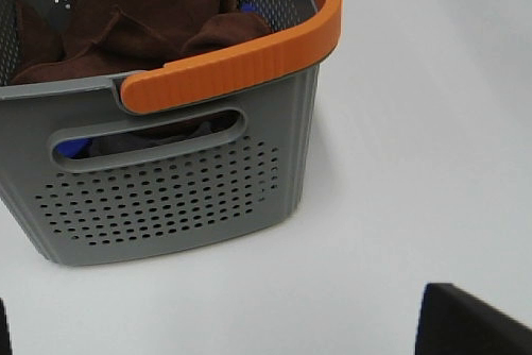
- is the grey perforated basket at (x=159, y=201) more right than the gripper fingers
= nope
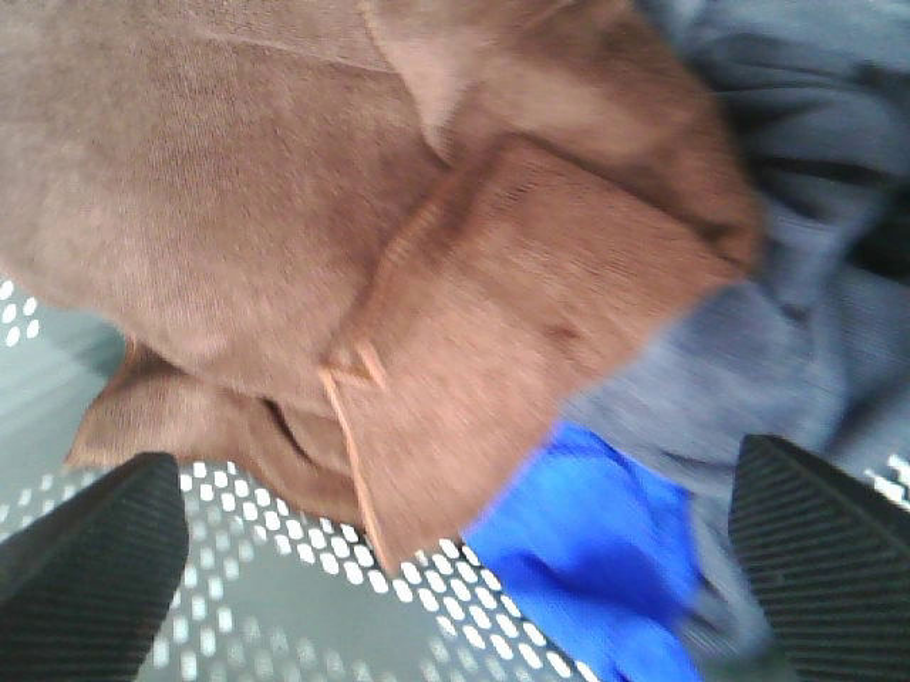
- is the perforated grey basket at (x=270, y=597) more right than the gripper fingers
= nope
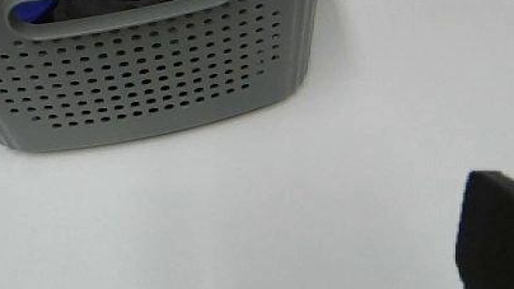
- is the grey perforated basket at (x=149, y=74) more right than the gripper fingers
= nope
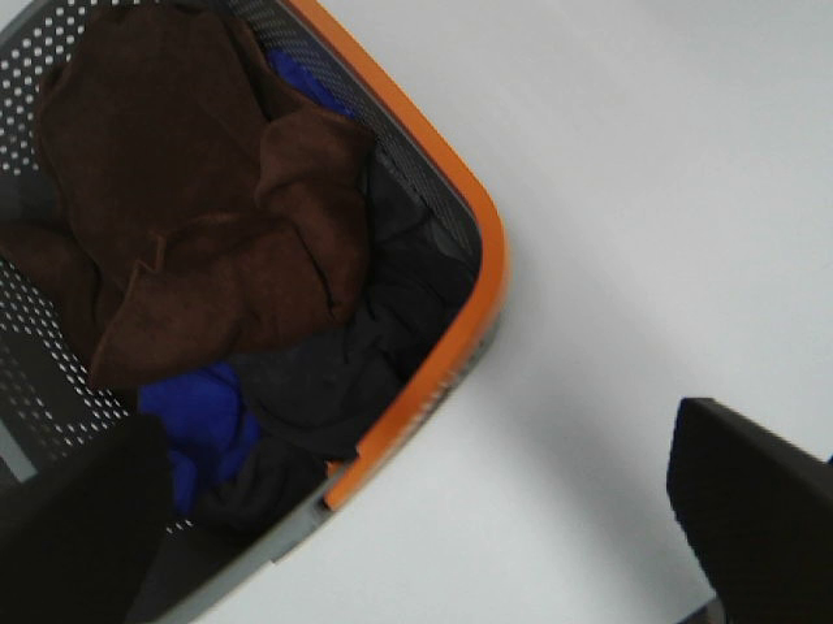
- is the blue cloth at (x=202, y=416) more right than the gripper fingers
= nope
